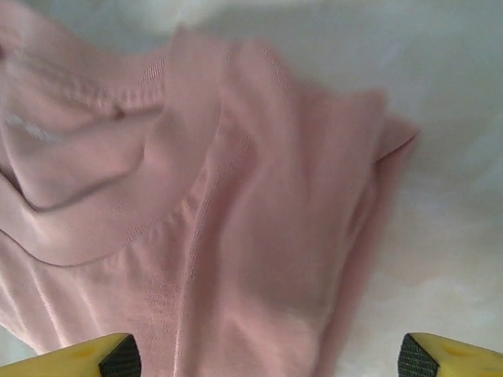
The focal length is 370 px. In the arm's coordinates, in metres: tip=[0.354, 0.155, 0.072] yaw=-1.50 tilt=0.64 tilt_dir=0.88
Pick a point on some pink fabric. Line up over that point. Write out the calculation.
Pink fabric: at (188, 199)
Where the gripper would land: (324, 309)
Offset right in the image ≈ -0.057 m
Offset up in the image ≈ 0.039 m
Image right, in the arm's axes = (cos(yaw), sin(yaw)) = (cos(-1.50), sin(-1.50)) = (0.071, -0.997)
Image up, in the arm's axes = (-sin(yaw), cos(yaw)) = (0.997, 0.071)
Move = offset right × image right + offset up × image up = -0.057 × (0.071, -0.997) + 0.039 × (0.997, 0.071) = (0.035, 0.060) m
New position = tip + move = (0.354, 0.155) + (0.035, 0.060) = (0.389, 0.215) m
Distance to move = √(0.035² + 0.060²) = 0.069 m
Lined up to begin with (within 0.02 m)? 0.069 ≥ 0.02, so no
